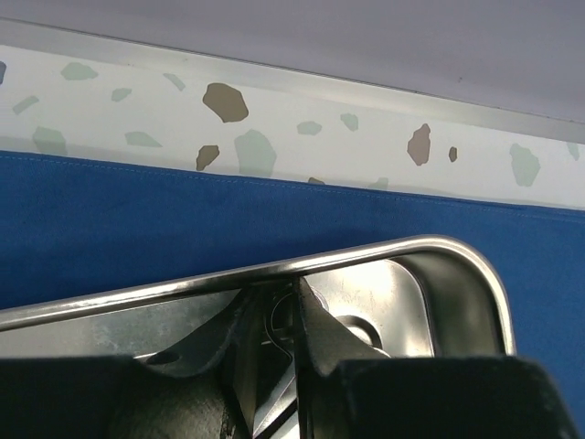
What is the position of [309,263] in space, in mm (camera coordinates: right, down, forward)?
(4, 15, 132)

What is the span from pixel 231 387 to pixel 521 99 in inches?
7.77

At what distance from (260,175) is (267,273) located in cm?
5.0

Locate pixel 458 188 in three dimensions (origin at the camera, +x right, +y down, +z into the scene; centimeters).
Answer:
(7.9, -1.7, 17.5)

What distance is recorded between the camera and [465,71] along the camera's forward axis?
17.6cm

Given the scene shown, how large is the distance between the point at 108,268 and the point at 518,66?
21.6 centimetres

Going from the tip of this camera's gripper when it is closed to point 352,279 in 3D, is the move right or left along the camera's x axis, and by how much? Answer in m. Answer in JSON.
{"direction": "right", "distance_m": 0.032}

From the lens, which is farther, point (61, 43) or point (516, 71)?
point (516, 71)

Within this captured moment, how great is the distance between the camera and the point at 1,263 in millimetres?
135

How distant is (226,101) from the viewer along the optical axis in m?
0.159

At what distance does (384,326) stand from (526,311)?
0.238ft

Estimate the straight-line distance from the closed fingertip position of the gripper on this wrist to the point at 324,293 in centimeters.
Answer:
2.2

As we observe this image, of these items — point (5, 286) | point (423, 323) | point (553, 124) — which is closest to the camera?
point (5, 286)

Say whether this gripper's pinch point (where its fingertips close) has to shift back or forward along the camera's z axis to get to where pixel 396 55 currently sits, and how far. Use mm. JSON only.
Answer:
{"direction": "forward", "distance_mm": 22}

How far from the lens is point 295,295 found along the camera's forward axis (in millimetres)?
121

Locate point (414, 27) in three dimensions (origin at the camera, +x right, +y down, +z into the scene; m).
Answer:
(0.056, -0.094, 0.171)

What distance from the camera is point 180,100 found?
0.156 m

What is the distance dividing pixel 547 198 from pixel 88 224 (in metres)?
0.217

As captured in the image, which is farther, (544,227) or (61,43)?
(544,227)

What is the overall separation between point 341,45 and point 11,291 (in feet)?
0.567

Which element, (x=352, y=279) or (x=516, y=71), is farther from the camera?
(x=516, y=71)

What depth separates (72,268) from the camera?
0.139m

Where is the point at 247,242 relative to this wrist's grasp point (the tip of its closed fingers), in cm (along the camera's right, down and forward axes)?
(-1.4, -1.6, 0.3)

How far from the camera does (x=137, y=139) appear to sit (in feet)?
0.500

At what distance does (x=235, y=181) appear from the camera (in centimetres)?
15.1

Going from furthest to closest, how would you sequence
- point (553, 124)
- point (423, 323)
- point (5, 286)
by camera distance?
point (553, 124) > point (423, 323) > point (5, 286)

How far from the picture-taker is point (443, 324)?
0.160 m
